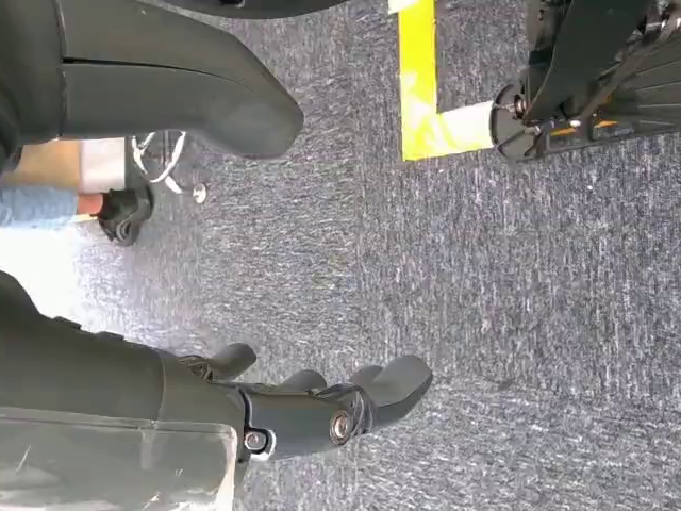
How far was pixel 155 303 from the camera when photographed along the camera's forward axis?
126.3 cm

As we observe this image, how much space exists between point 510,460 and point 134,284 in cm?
114.1

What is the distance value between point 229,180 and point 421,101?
0.493 meters

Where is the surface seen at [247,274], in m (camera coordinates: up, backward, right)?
(-0.040, -0.982, -0.203)

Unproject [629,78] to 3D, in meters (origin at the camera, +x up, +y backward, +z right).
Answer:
(0.184, -0.500, 0.298)

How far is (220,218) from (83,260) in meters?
0.909

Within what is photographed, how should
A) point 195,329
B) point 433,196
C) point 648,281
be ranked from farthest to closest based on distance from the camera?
point 195,329
point 433,196
point 648,281

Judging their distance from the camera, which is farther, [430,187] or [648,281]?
[430,187]

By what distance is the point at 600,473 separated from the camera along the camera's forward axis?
1.805ft

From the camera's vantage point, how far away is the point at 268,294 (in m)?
0.937

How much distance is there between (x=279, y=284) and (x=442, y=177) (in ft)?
1.305

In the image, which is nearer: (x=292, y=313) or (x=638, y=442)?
(x=638, y=442)

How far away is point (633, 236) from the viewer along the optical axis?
523 mm

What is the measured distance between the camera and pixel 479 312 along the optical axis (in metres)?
0.641

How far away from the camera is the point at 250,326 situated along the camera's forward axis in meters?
0.980

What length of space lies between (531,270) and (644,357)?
14.8cm

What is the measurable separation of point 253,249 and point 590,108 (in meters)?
0.663

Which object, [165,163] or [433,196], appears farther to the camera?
[165,163]

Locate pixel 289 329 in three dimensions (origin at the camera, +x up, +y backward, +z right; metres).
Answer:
(-0.145, -0.897, -0.101)

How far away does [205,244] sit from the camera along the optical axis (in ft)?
3.566

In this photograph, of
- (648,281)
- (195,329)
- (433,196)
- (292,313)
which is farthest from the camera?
(195,329)

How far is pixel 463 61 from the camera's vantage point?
646mm

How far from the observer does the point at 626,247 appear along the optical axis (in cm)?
52.7
